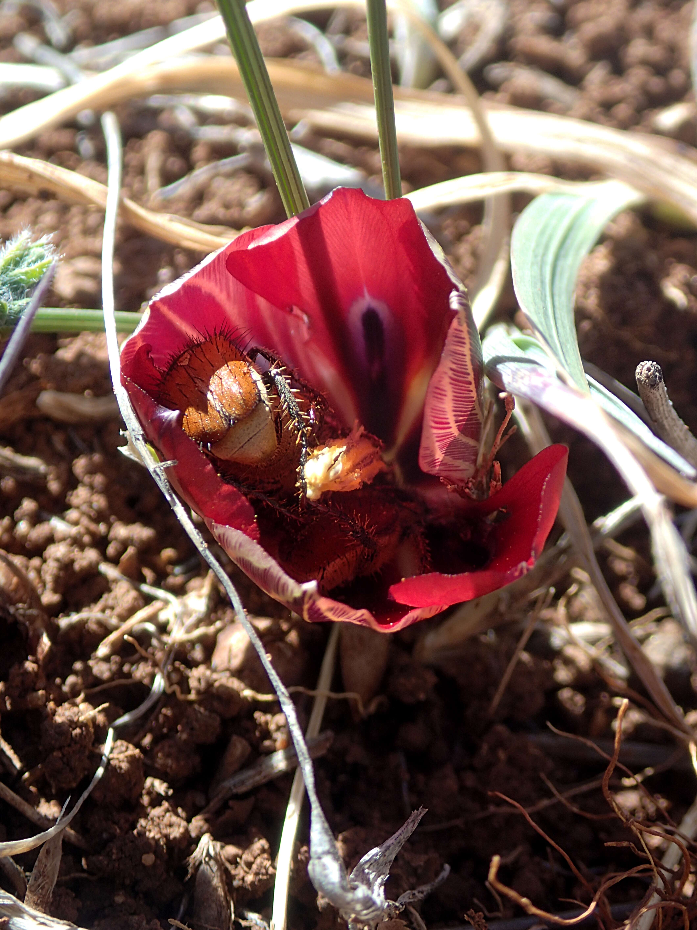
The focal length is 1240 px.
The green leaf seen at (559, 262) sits 0.110 m from the camera.
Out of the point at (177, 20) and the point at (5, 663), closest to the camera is the point at (5, 663).
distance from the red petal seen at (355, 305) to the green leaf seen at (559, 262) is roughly 0.020 m
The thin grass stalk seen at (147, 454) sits 0.091 m from the camera.
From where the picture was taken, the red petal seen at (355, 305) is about 0.103 m away.
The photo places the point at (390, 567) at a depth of 0.104 m.
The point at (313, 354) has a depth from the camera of 0.106 m.
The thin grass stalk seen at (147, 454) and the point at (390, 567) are 0.025 m apart.
